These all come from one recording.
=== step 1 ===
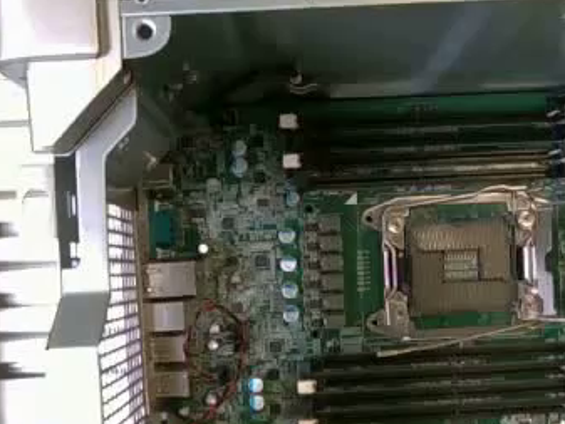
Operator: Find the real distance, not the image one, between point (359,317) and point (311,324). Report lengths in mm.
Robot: 26
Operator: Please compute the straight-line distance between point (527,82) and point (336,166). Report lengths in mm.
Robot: 109
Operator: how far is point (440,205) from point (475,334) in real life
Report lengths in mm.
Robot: 71
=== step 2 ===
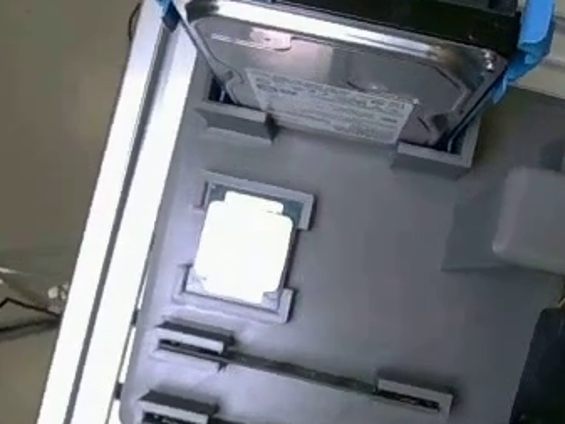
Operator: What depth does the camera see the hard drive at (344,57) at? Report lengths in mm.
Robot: 204
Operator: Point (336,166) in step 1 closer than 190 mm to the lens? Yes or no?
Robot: no
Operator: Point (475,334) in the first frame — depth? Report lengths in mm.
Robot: 343
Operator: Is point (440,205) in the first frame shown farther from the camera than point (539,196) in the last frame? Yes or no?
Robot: yes
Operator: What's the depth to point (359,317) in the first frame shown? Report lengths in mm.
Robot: 347
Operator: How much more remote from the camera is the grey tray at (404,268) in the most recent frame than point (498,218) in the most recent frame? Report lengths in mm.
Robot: 131
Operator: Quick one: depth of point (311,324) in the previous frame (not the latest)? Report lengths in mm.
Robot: 347
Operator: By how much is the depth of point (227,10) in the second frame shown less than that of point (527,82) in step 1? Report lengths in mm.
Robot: 154
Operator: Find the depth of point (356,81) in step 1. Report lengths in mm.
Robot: 338
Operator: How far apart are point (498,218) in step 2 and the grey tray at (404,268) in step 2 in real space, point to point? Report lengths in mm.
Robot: 134
